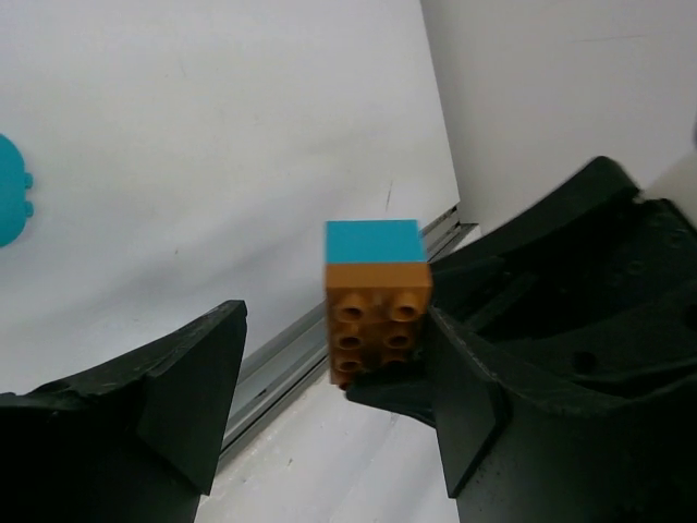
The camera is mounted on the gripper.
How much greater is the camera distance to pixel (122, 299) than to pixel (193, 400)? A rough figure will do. about 19 cm
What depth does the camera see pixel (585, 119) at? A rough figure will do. about 65 cm
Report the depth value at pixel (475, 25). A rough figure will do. about 68 cm
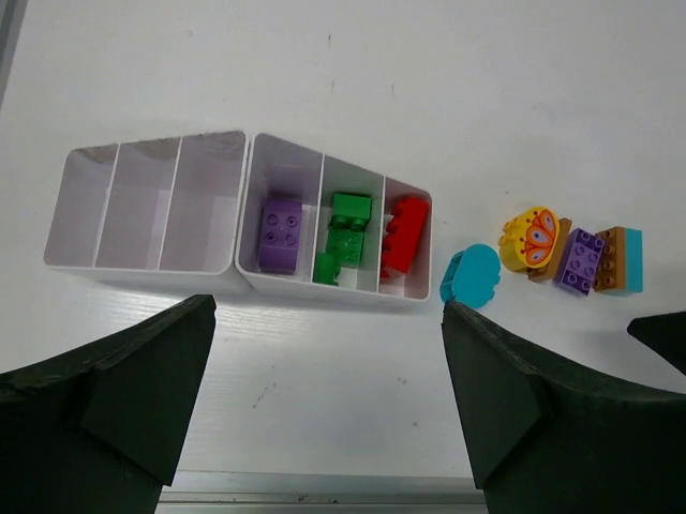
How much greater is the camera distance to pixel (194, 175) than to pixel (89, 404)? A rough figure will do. about 23 cm
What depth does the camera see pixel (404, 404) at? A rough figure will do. about 39 cm
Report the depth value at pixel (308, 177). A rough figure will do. about 33 cm
